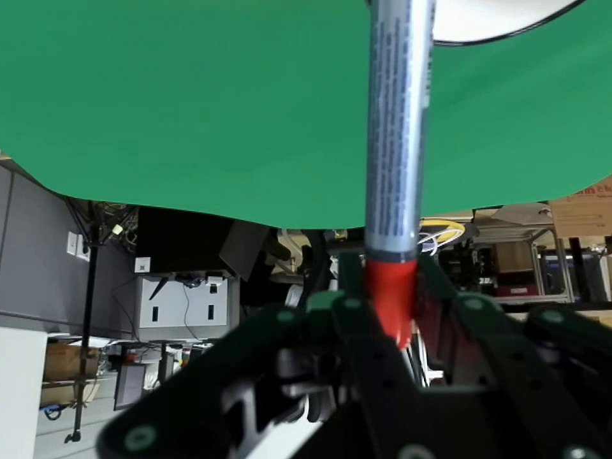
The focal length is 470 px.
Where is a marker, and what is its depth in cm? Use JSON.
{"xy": [401, 23], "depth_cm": 12.5}
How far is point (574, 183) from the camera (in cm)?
60.3
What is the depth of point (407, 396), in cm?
8.5
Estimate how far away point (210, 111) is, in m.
0.405
